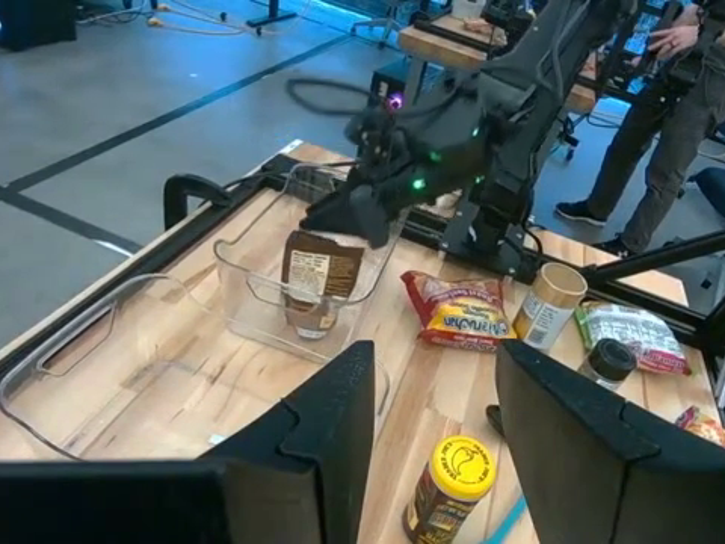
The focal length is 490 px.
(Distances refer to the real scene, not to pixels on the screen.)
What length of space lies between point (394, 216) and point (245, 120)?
2878 mm

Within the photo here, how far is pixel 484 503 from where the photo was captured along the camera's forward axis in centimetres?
45.6

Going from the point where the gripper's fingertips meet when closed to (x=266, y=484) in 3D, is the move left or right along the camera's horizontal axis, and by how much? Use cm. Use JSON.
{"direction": "left", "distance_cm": 2.6}

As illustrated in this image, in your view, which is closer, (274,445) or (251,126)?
(274,445)

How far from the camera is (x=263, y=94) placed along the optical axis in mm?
3525

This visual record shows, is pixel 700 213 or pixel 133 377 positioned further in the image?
pixel 700 213

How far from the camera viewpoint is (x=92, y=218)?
83.20 inches

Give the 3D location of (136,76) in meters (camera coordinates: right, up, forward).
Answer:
(-1.494, 1.300, 3.359)

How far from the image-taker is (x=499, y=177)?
658mm

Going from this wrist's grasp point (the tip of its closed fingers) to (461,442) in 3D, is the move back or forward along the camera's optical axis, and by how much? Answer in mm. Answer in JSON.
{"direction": "forward", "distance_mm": 270}

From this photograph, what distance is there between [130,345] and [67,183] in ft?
6.89

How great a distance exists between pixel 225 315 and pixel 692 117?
2139 millimetres

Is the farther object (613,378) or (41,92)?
(41,92)

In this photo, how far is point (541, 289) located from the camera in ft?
1.90

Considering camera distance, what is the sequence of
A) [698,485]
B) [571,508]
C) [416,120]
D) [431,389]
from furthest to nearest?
[431,389] → [416,120] → [571,508] → [698,485]

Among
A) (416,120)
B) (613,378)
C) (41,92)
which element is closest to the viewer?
(416,120)

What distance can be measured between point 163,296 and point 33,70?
3.31m

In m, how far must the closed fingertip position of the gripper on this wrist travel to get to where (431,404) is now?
0.45

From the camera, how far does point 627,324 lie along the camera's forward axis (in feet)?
2.09

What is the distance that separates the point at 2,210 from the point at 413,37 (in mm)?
1780

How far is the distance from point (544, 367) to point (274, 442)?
5.1 cm

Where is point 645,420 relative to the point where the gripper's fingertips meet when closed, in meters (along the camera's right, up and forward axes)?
(0.022, -0.001, -0.043)

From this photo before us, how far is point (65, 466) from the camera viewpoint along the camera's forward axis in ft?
0.12

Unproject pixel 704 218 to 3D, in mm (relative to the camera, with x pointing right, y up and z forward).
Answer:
(2194, 346, 2965)

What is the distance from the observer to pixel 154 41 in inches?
154.66

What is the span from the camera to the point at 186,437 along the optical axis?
1.516ft

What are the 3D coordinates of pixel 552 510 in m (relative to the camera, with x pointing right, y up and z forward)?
(0.031, -0.039, 0.077)
